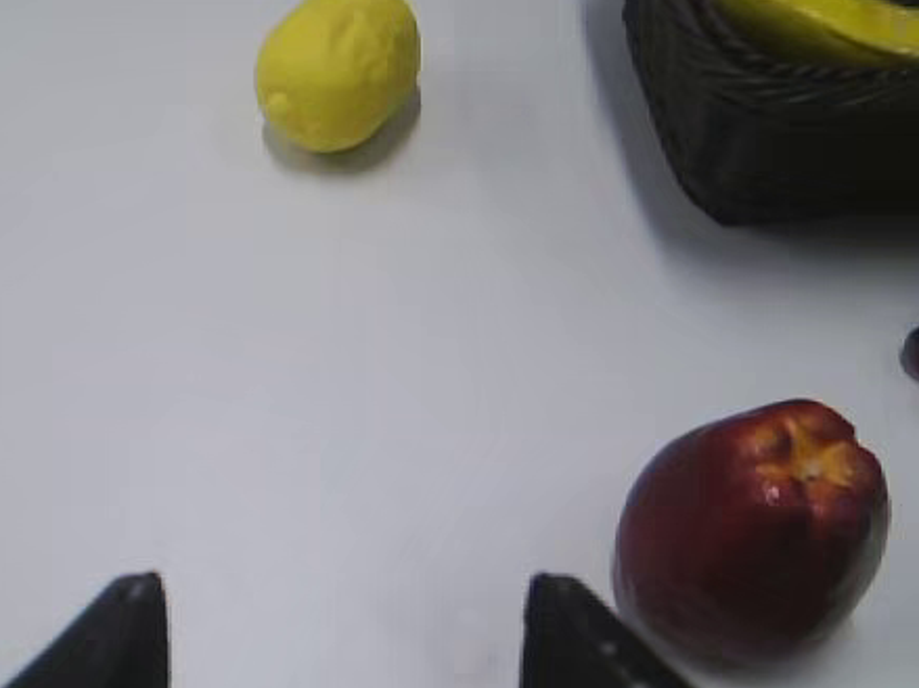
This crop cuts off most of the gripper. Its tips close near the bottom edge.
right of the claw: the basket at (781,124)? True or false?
True
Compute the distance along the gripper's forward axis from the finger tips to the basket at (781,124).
About 25.5 cm
